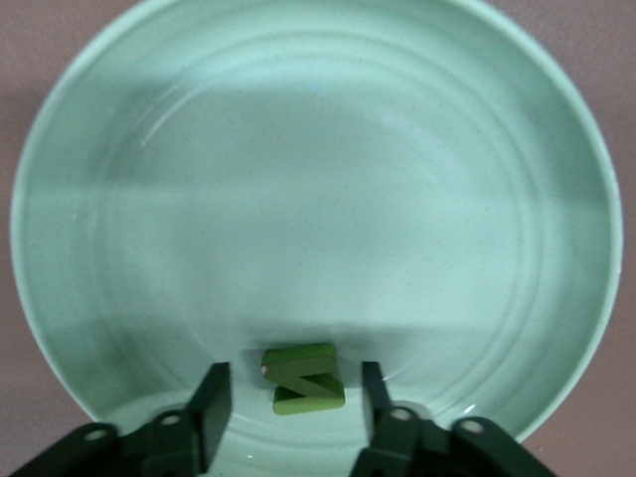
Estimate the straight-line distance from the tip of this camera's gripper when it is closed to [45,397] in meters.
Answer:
0.120

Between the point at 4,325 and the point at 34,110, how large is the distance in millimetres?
95

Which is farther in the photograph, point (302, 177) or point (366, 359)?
point (366, 359)

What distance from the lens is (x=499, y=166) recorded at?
128 millimetres

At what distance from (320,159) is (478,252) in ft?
0.220

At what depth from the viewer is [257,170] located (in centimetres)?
13.4

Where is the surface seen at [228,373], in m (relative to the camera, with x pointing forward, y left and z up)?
(0.150, 0.036, -0.052)

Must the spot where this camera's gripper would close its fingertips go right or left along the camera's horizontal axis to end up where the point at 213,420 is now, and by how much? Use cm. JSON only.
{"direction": "left", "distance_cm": 2.6}

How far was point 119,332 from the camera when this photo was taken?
153 millimetres

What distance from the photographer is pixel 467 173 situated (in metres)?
0.131

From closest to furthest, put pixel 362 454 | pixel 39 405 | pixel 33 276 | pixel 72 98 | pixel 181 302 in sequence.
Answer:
1. pixel 362 454
2. pixel 72 98
3. pixel 33 276
4. pixel 181 302
5. pixel 39 405

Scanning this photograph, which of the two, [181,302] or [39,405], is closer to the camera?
[181,302]

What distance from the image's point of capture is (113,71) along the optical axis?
11.0cm

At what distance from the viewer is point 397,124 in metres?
0.127

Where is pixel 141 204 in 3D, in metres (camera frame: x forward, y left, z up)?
(0.139, 0.065, 0.013)

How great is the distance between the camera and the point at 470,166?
5.12 inches

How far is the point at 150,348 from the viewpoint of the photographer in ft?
0.515

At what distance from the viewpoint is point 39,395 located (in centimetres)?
17.8

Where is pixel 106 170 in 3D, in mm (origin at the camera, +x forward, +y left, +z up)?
(130, 73, 24)

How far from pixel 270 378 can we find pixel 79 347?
7.3cm

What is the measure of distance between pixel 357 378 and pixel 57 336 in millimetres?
116

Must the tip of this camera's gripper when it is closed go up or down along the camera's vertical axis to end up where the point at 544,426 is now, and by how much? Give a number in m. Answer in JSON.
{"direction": "down", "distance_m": 0.026}

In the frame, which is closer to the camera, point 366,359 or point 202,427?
point 202,427

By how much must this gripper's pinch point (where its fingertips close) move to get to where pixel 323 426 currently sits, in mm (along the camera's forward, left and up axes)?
(6, -12, -23)

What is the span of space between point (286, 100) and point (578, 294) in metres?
0.117

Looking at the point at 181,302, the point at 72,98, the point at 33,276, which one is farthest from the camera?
the point at 181,302

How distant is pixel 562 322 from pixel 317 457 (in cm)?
11.6
